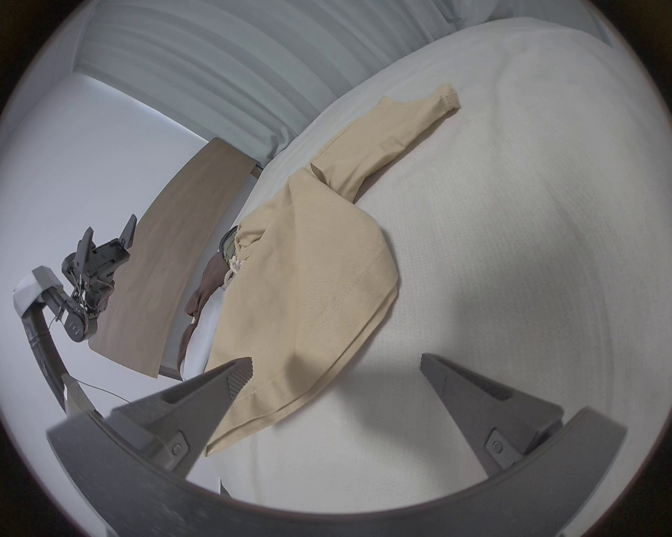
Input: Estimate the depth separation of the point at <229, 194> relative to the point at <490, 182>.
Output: Around 37.1 inches, I think.
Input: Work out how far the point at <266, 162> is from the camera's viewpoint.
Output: Depth: 45.9 inches.
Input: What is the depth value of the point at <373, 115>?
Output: The point at <373, 115> sits about 10.4 inches away.
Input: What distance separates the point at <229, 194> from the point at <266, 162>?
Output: The distance is about 14.8 inches.
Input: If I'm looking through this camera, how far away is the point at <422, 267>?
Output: Somewhere near 4.1 inches.
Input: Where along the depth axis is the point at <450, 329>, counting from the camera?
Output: It's 3.1 inches away.
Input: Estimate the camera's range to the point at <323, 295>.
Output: 4.5 inches or so.
